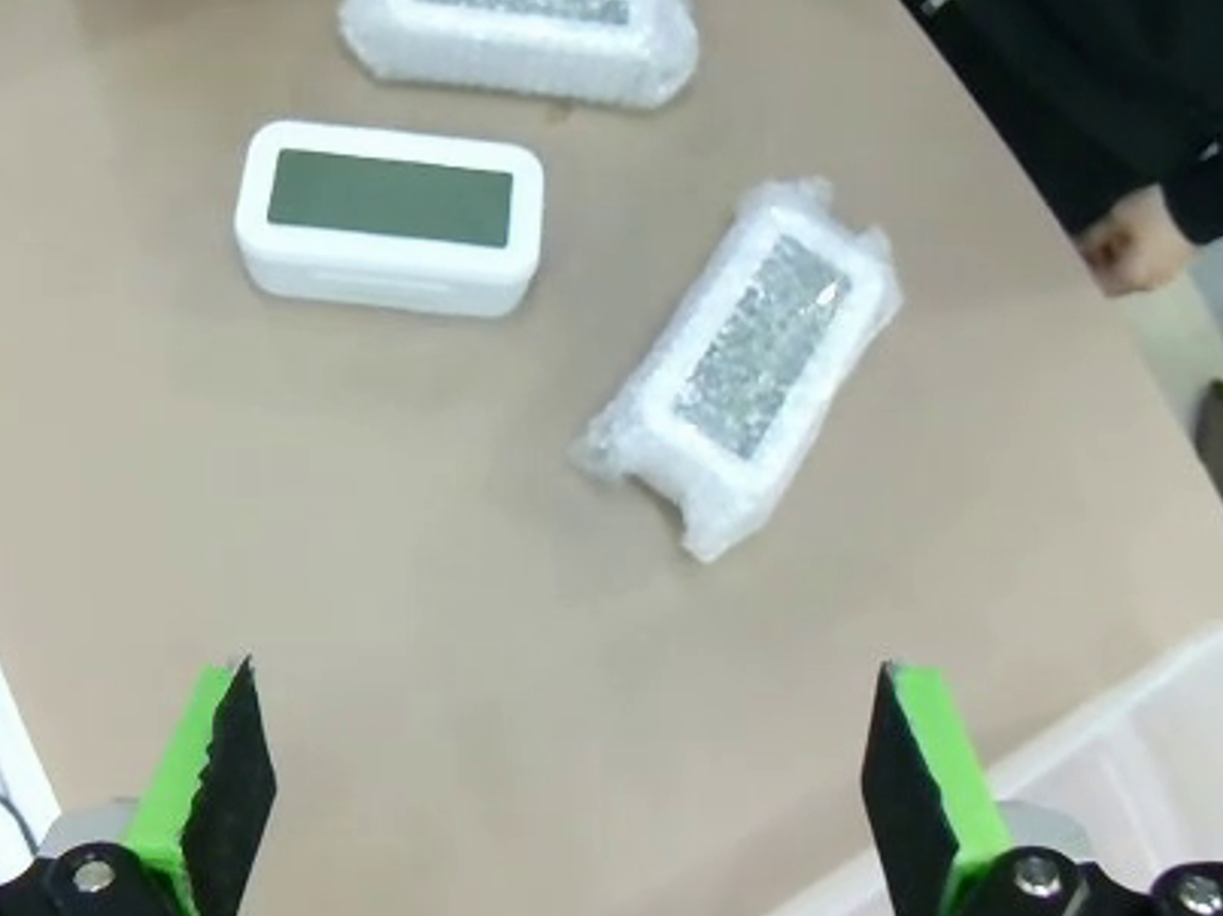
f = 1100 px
Operator: Check whether the width of the unwrapped clock near <392, 219> is under 3 cm. Format: JSON
Robot: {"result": false}
Operator: length the unwrapped clock near <392, 219> please
(in centimeters) Format: JSON
Robot: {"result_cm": 13.7}
Operator: Estimate depth: the unwrapped clock near <392, 219>. (in centimeters) Format: JSON
Robot: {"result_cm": 48.2}
